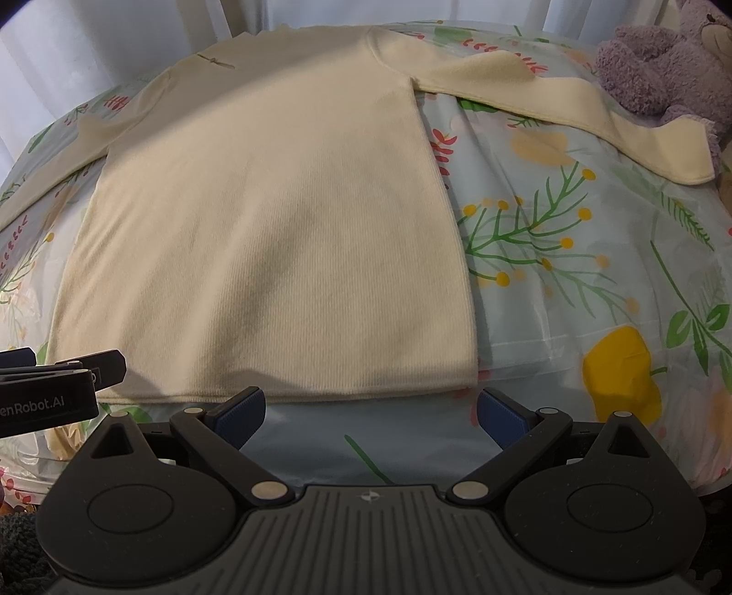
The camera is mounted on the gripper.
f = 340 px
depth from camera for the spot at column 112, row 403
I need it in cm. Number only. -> 20.9
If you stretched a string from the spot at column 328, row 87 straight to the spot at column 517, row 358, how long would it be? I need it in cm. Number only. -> 33.6
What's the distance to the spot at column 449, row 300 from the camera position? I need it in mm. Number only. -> 230
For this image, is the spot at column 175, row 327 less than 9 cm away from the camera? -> No
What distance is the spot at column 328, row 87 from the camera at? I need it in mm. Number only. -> 334
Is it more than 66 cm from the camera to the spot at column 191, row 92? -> No
